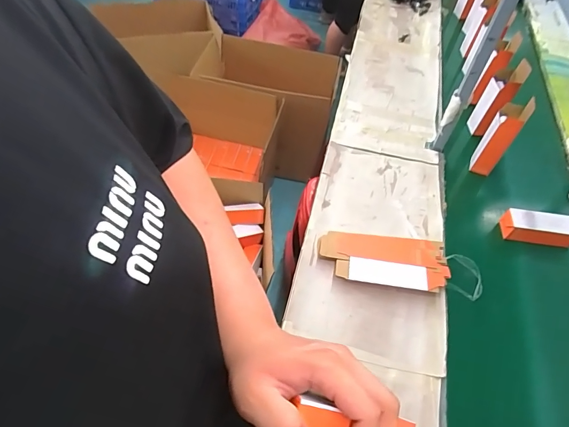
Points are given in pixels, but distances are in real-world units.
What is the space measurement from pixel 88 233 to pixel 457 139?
4.397ft

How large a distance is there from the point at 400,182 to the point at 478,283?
14.14 inches

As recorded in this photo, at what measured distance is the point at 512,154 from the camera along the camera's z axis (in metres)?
1.40

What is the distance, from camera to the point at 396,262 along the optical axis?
877mm

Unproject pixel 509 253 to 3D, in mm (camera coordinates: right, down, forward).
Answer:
(637, 113, 1053)

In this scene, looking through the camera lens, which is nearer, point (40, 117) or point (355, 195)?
point (40, 117)

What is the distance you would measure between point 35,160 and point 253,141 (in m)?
1.96

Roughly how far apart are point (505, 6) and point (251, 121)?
135.8 cm

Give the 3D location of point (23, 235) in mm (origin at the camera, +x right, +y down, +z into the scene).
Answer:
(-121, 11, 184)

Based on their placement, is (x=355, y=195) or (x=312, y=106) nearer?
(x=355, y=195)

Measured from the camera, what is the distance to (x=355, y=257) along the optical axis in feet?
2.90

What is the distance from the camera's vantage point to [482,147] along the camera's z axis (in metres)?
1.11

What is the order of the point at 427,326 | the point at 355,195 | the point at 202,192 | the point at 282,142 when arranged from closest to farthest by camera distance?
the point at 202,192 < the point at 427,326 < the point at 355,195 < the point at 282,142

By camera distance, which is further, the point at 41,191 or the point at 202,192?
the point at 202,192

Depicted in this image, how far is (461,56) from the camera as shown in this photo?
1615 millimetres

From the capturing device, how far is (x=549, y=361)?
86.2 cm

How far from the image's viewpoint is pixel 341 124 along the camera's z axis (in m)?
1.27

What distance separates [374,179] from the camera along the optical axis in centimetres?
110.2

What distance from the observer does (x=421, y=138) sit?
1228 mm

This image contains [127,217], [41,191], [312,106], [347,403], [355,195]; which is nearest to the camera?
[41,191]

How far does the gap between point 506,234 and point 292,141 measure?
3.900ft

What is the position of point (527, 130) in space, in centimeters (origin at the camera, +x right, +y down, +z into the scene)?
(91.5, -31.3, 142.3)

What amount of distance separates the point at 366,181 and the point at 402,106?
0.41 meters
